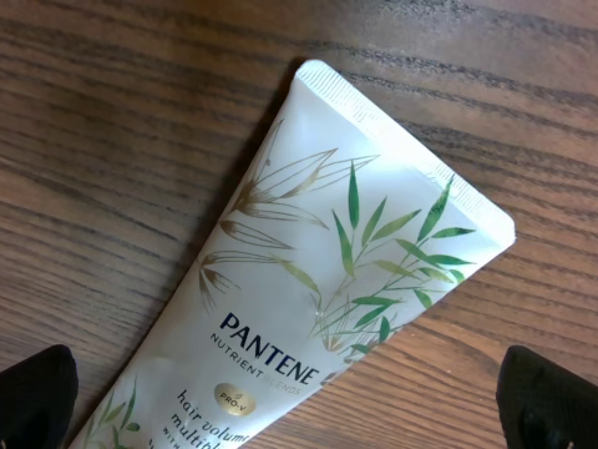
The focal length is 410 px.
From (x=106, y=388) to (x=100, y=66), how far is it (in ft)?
0.415

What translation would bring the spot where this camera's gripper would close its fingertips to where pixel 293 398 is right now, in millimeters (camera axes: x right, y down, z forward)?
(4, 17, 22)

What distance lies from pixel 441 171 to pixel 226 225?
61 millimetres

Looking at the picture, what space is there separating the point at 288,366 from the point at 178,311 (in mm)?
37

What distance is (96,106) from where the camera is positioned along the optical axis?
0.370ft

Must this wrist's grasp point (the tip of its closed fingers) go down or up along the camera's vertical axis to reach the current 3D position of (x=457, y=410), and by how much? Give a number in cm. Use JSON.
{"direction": "down", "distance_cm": 4.6}

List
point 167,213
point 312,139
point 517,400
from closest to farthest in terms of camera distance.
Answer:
point 517,400
point 312,139
point 167,213

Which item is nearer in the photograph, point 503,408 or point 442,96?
point 503,408

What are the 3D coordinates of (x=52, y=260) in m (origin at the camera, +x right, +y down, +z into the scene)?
(-0.085, 0.012, 0.134)

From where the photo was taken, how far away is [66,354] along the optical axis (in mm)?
90

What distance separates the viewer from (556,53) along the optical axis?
112mm

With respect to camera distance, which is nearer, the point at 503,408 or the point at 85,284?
the point at 503,408

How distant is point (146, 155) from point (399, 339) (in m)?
0.113

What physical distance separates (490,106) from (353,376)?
0.363ft

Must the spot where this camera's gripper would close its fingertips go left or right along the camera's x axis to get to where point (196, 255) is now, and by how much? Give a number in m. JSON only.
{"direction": "left", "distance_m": 0.029}

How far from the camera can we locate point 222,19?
105mm

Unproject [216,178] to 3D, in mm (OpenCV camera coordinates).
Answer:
(-26, -14, 124)

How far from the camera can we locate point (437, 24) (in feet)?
0.353

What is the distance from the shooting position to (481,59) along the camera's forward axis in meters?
0.112

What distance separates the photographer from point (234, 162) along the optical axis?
0.122m

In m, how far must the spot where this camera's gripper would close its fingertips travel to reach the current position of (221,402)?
0.028

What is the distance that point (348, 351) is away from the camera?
0.115 metres

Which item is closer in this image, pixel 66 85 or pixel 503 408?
pixel 503 408

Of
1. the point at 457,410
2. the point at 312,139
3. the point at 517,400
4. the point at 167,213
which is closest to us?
the point at 517,400

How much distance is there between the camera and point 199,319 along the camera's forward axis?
11.3 cm

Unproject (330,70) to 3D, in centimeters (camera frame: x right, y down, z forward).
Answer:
(0.8, -4.0, 10.5)

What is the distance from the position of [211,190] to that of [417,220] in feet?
0.204
